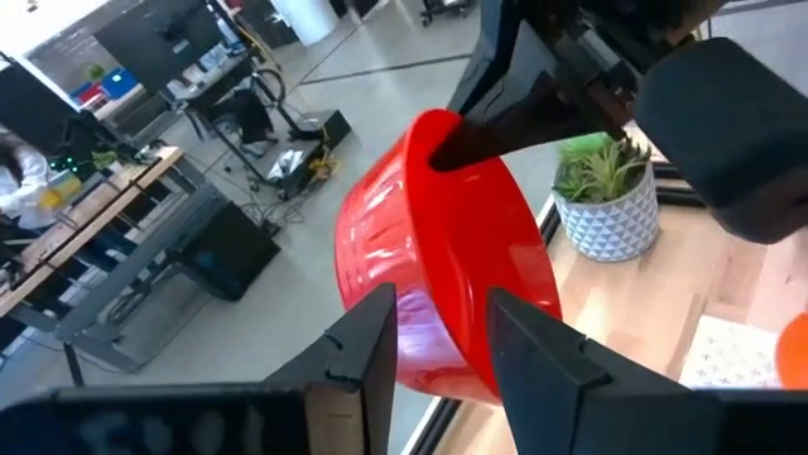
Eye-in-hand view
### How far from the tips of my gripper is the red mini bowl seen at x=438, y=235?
About 10.3 centimeters

